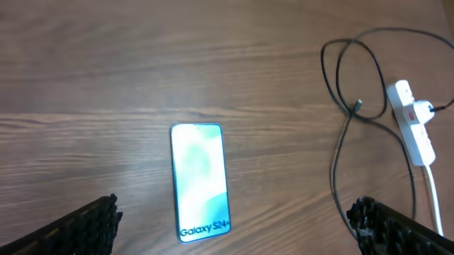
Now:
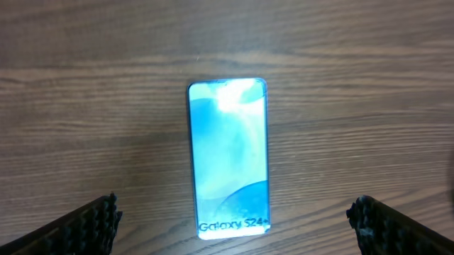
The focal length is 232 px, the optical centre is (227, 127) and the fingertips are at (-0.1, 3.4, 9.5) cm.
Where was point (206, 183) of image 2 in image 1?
[185, 196]
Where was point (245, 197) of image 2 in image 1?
[212, 205]
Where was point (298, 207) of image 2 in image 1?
[247, 212]
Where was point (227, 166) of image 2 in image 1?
[200, 183]
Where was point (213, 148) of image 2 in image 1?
[190, 169]
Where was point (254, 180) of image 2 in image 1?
[218, 192]
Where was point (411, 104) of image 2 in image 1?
[302, 140]
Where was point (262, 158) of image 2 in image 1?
[223, 176]
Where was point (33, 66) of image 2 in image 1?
[55, 111]
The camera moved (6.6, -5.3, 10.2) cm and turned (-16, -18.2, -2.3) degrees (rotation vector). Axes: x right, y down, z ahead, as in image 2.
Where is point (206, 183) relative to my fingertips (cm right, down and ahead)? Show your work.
In image 1: (185, 196)
Lens distortion: small
With the camera's turn undone = (185, 196) rotated by (16, 18.2, 2.3) degrees = (259, 128)
Parallax in y = 128 - 183 = -55 px
Pixels from centre = 128 - 127 = 1 px
Depth = (focal length * move down - pixels from centre * move ahead) / parallax = (232 * (-5.3) - 1 * 10.2) / (-55) = (-1229.6 - 10.2) / (-55) = -1239.8 / (-55) = 22.5 cm
Right of the camera = (x - centre x) * depth / focal length = (206 - 227) * 22.5 / 232 = -2.0 cm
Down from the camera = (y - centre y) * depth / focal length = (183 - 127) * 22.5 / 232 = 5.4 cm
Offset = (right, down, depth) - fingertips = (-2.0, 5.4, 22.5) - (-0.1, 3.4, 9.5) = (-1.9, 2.0, 13.0) cm
Between the fingers? no
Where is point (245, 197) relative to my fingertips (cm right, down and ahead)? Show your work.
In image 1: (212, 205)
Lens distortion: small
With the camera's turn undone = (212, 205) rotated by (16, 18.2, 2.3) degrees = (284, 139)
Parallax in y = 139 - 197 = -58 px
Pixels from centre = 139 - 127 = 12 px
Depth = (focal length * move down - pixels from centre * move ahead) / parallax = (232 * (-5.3) - 12 * 10.2) / (-58) = (-1229.6 - 122.4) / (-58) = -1352 / (-58) = 23.3 cm
Right of the camera = (x - centre x) * depth / focal length = (245 - 227) * 23.3 / 232 = 1.8 cm
Down from the camera = (y - centre y) * depth / focal length = (197 - 127) * 23.3 / 232 = 7.0 cm
Offset = (right, down, depth) - fingertips = (1.8, 7.0, 23.3) - (-0.1, 3.4, 9.5) = (1.9, 3.6, 13.8) cm
Between the fingers? no
